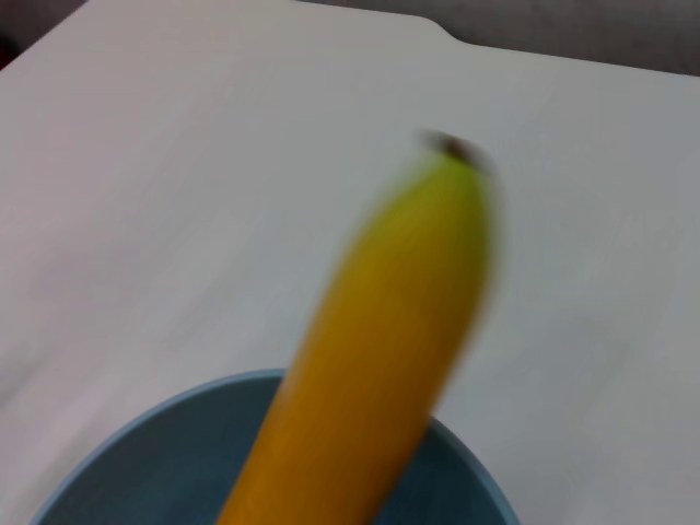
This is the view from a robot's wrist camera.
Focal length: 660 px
farther from camera (the spot at pixel column 499, row 217 vs the spot at pixel column 161, row 244)	The spot at pixel column 161, row 244.
the spot at pixel column 534, row 101 z-depth	17.0 inches.
Euclidean distance the spot at pixel column 499, row 217 to the spot at pixel column 12, row 25	32.3 inches.
